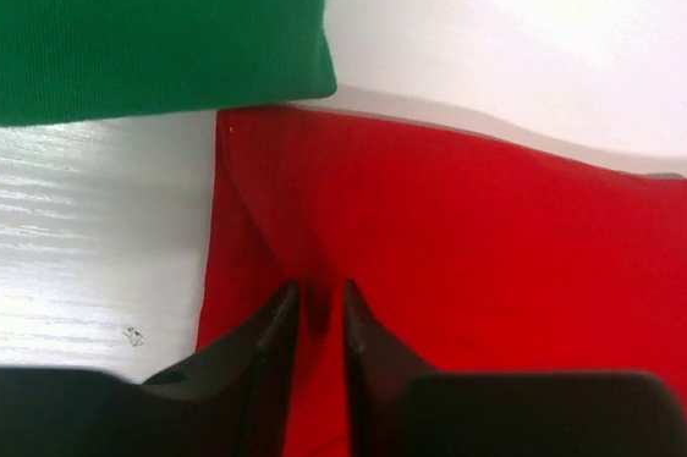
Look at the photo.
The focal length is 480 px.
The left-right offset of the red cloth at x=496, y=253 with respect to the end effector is 7 cm right.
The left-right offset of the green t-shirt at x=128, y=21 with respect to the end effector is 4 cm left.
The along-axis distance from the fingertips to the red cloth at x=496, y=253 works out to 3 cm.
